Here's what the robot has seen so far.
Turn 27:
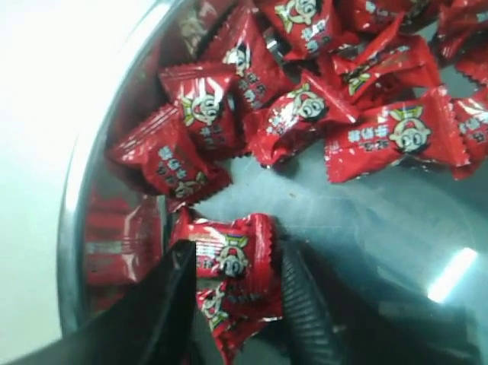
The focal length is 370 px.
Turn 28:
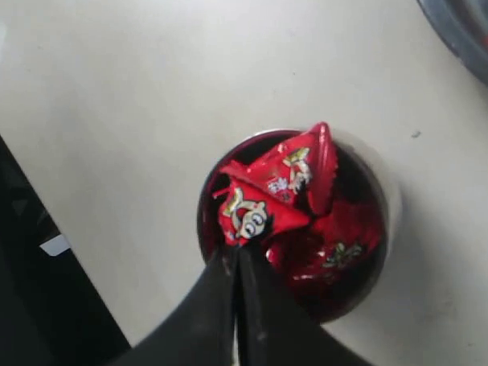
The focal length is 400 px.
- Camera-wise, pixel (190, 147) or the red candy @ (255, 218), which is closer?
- The red candy @ (255, 218)
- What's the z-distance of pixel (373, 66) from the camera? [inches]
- 7.6 inches
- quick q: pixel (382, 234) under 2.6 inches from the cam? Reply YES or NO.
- NO
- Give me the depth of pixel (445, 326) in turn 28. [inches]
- 7.4 inches
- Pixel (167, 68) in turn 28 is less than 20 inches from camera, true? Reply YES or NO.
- YES
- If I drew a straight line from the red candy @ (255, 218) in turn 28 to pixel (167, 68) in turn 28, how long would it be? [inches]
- 6.2 inches
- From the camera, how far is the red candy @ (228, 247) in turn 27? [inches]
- 5.3 inches
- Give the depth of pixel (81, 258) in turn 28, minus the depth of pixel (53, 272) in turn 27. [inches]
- 3.9 inches
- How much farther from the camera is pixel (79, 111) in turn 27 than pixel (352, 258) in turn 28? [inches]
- 2.0 inches
